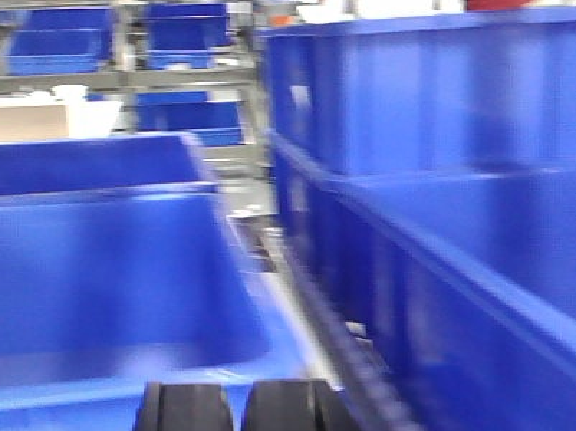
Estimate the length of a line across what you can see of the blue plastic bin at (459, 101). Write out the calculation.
True span ~ 15.2 cm
Opposite edges: (454, 15), (464, 164)
Span in pixels = sqrt((464 - 454)**2 + (164 - 15)**2) = 149 px
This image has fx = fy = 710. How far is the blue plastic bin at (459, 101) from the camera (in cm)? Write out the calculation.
Distance from the camera = focal length * true span / span in pixels = 710 * 15.2 / 149 = 72.4 cm
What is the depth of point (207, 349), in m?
0.712
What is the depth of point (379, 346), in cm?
65.4
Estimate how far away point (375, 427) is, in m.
0.603
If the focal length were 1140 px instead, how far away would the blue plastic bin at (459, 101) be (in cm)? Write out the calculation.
Distance from the camera = focal length * true span / span in pixels = 1140 * 15.2 / 149 = 116.3 cm
